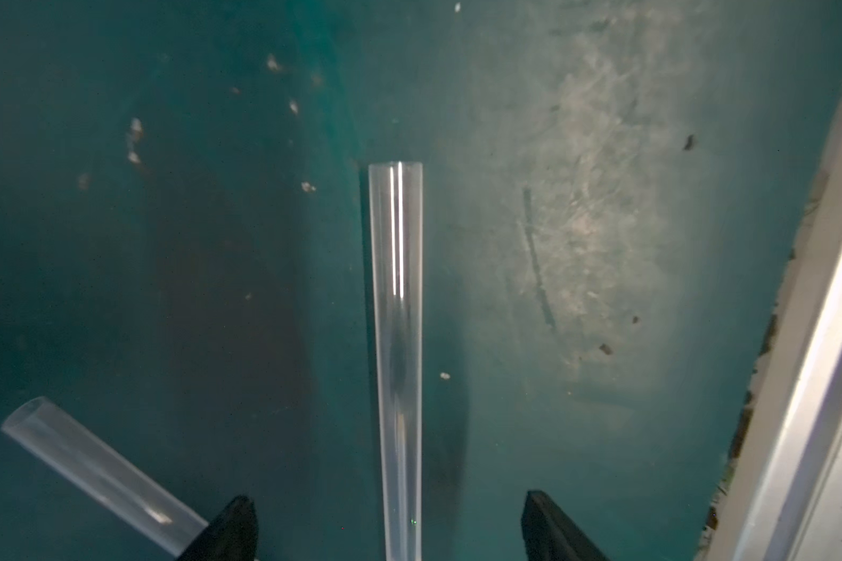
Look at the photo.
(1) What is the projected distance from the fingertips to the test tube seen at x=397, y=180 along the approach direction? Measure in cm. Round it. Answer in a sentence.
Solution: The gripper's remaining advance to be level with the test tube seen at x=397, y=180 is 5 centimetres.
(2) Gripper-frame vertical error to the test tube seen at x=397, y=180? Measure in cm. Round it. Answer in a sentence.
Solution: The gripper's vertical error to the test tube seen at x=397, y=180, expressed in its own frame, is 7 centimetres up.
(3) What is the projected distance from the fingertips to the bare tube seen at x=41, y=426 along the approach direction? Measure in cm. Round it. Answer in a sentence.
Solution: The gripper's remaining advance to be level with the bare tube seen at x=41, y=426 is 5 centimetres.
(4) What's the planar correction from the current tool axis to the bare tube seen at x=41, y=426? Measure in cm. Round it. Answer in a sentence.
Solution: To line the gripper up with the bare tube seen at x=41, y=426 in its own frame, it should move 14 centimetres left and 2 centimetres down.
